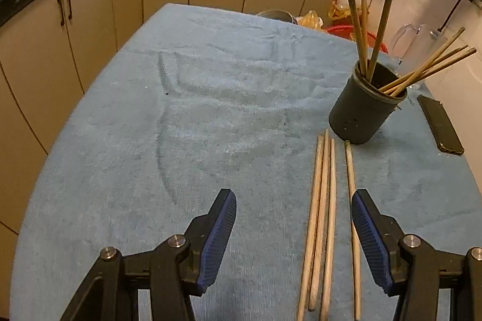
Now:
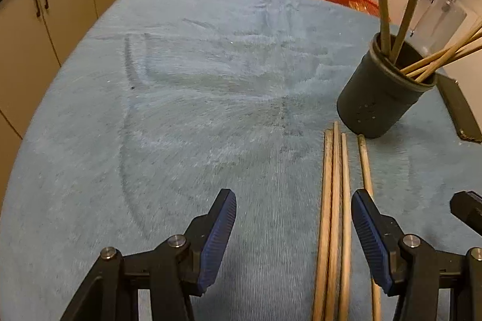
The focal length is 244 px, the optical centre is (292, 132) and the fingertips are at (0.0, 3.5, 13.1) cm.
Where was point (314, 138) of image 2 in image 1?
[309, 140]
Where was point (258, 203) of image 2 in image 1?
[263, 183]
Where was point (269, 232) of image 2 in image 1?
[271, 204]
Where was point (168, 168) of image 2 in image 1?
[196, 153]
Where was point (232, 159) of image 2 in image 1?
[245, 150]
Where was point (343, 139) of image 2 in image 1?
[332, 143]
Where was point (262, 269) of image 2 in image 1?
[263, 231]
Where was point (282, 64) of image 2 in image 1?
[286, 85]
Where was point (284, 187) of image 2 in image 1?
[284, 173]
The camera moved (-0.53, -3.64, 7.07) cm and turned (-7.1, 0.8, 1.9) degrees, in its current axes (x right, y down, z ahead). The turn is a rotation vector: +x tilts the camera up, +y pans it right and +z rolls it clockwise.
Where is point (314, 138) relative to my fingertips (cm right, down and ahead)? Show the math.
Same point in image 1: (309, 140)
Lens distortion: small
Without the rotation = (309, 140) rotated by (7.1, -0.8, -1.9) degrees = (305, 109)
Shift in y = 109 − 138 = -29 px
Pixels from centre = 109 − 132 = -23 px
Depth = (focal length × move down − pixels from centre × move ahead) / shift = (244 × (-3.64) − (-23) × 7.07) / (-29) = (-888.16 − (-162.61)) / (-29) = -725.55 / (-29) = 25.0 cm
Right of the camera = (x − centre x) × depth / focal length = (314 − 292) × 25.0 / 244 = 2.3 cm
Down from the camera = (y − centre y) × depth / focal length = (138 − 132) × 25.0 / 244 = 0.6 cm
Offset = (right, down, depth) − fingertips = (2.3, 0.6, 25.0) − (0.0, 3.5, 13.1) = (2.3, -2.9, 11.9) cm
Is that point where the fingertips would close? no
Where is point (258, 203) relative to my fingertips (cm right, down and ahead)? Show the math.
Same point in image 1: (263, 183)
Lens distortion: small
Without the rotation = (263, 183) rotated by (7.1, -0.8, -1.9) degrees = (261, 153)
Shift in y = 153 − 203 = -50 px
Pixels from centre = 153 − 132 = 21 px
Depth = (focal length × move down − pixels from centre × move ahead) / shift = (244 × (-3.64) − 21 × 7.07) / (-50) = (-888.16 − 148.47) / (-50) = -1036.63 / (-50) = 20.7 cm
Right of the camera ≈ -3.0 cm
Down from the camera ≈ 6.3 cm
Offset = (right, down, depth) − fingertips = (-3.0, 6.3, 20.7) − (0.0, 3.5, 13.1) = (-3.0, 2.8, 7.6) cm
Is that point where the fingertips would close? no
